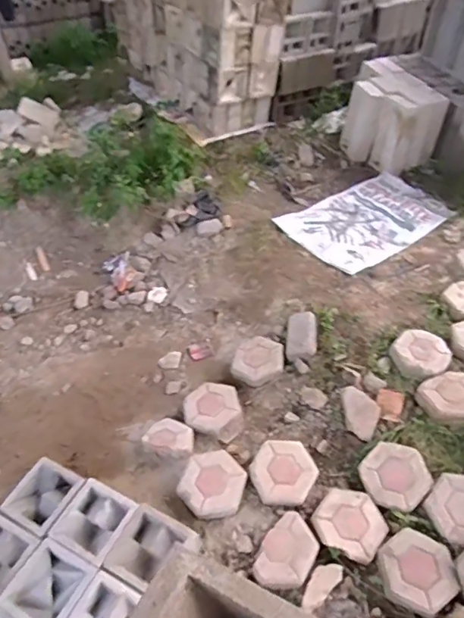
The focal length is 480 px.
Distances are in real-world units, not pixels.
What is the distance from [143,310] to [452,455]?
1.40 metres

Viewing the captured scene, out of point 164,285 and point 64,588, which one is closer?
point 64,588

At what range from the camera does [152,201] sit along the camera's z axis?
2.63 meters

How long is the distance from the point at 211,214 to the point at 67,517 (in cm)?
165.7

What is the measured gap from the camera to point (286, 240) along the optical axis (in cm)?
243.8

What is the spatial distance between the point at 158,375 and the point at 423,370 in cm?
102.1

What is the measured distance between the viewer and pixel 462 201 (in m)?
2.58

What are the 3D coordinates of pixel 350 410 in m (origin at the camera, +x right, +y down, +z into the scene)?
(0.418, 0.356, 1.696)

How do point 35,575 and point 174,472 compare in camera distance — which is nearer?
point 35,575

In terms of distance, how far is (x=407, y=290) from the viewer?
215.2 centimetres

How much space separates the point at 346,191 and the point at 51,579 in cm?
231.1

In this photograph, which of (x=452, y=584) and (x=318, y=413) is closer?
(x=452, y=584)

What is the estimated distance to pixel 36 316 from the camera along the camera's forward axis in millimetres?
2218

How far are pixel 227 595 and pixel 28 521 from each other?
1.28 metres

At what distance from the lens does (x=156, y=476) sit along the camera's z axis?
1.66 m

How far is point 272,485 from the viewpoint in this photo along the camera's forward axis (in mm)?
1536

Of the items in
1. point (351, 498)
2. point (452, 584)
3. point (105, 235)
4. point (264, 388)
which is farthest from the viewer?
point (105, 235)

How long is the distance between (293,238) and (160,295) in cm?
73.5

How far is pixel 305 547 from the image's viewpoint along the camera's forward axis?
1424 mm

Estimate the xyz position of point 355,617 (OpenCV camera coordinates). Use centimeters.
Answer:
(33.6, 84.1, 131.3)

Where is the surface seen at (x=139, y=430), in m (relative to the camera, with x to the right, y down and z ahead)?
(-0.341, 0.447, 1.770)

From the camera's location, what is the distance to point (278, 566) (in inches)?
54.99

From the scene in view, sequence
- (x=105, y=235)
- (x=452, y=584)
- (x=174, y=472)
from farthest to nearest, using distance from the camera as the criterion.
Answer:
(x=105, y=235)
(x=174, y=472)
(x=452, y=584)
